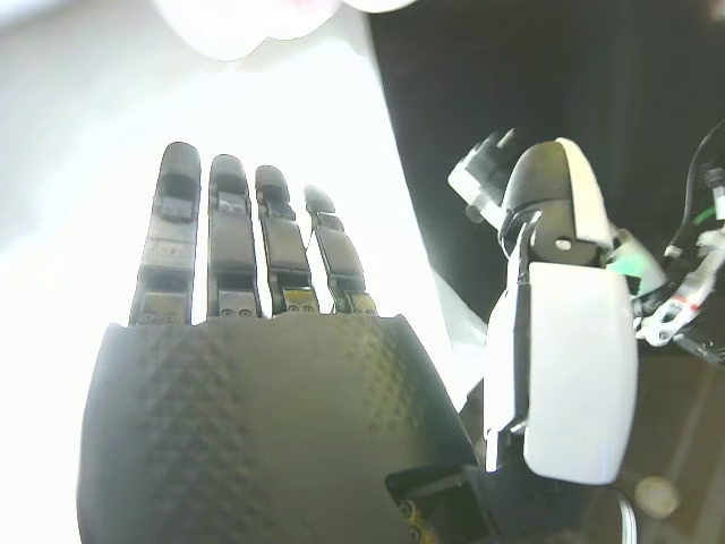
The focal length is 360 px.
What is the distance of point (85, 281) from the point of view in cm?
27.6

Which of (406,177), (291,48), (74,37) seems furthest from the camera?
(406,177)

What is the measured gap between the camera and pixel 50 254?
259 mm

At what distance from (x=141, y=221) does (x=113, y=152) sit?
5.5 cm

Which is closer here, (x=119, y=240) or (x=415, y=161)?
(x=119, y=240)

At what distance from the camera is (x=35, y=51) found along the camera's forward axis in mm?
225

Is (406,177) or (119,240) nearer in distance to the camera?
(119,240)

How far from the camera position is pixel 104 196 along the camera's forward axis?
27.0 centimetres

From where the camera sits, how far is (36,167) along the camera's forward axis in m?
0.24

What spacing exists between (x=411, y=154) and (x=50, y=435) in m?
0.45

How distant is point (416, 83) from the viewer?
399 millimetres

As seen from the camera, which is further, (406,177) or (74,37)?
(406,177)

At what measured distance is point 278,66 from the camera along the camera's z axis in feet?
1.05

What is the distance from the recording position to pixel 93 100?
25.1 cm

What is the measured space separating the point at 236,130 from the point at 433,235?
0.882 feet

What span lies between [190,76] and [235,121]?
0.154 ft

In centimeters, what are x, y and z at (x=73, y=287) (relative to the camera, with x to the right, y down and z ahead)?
(-22.8, -0.4, 27.2)

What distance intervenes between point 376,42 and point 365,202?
0.540ft

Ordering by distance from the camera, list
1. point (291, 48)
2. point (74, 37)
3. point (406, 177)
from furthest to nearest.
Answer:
point (406, 177) > point (291, 48) > point (74, 37)

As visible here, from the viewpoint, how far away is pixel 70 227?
0.26 meters

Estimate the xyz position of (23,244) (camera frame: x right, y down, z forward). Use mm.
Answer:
(-248, -35, 248)

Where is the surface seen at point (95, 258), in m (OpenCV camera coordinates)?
(-0.212, -0.026, 0.277)

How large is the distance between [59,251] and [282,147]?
0.20 metres
